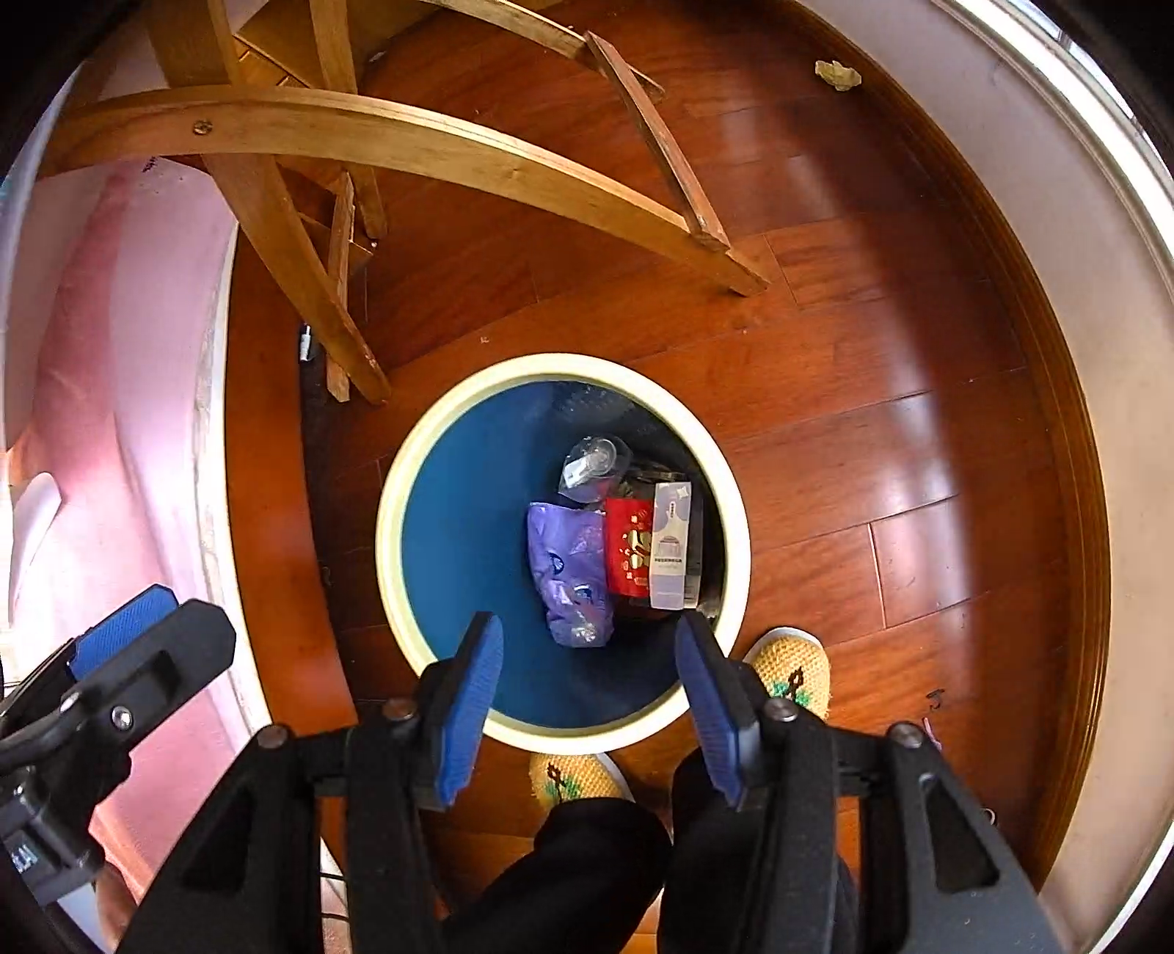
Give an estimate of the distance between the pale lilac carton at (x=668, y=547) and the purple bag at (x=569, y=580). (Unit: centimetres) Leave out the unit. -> 9.3
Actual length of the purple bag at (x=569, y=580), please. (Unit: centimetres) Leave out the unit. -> 13.5
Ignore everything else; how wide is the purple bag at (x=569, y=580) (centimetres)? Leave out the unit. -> 6.7
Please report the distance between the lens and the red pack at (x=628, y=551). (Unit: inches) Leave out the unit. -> 16.0
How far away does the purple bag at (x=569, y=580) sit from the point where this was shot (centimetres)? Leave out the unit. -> 40.1
